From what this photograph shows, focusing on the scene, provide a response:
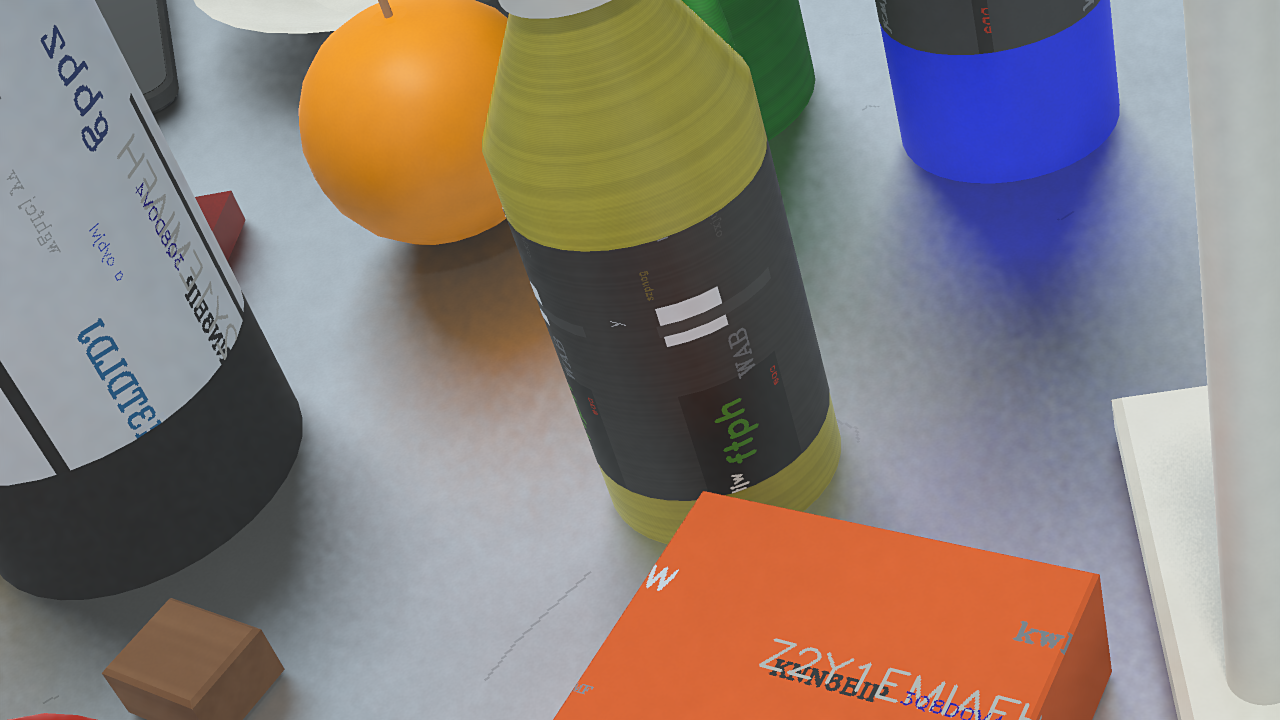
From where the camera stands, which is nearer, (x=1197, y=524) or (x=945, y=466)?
(x=1197, y=524)

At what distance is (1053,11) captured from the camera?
1.394ft

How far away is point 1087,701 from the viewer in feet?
1.030

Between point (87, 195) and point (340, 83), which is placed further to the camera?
point (340, 83)

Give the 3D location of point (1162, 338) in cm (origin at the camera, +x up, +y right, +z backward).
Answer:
(0.5, 12.0, -39.4)

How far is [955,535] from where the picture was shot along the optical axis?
364mm

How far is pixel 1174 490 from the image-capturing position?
0.342 m

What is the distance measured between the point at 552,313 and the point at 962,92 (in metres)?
0.147

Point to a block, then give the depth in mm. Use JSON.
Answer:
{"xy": [193, 666], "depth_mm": 369}

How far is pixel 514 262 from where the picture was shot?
0.485m

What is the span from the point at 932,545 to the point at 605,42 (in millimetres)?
112

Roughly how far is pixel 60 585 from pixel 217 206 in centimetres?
15.2

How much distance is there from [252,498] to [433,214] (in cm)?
9.5

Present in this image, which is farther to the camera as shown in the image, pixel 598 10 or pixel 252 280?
pixel 252 280

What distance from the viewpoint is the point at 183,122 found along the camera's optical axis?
1.990 feet

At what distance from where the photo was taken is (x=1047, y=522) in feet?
1.180

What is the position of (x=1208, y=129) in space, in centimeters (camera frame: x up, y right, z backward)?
(3.1, 7.6, -22.7)

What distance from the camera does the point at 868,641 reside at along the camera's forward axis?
0.310 metres
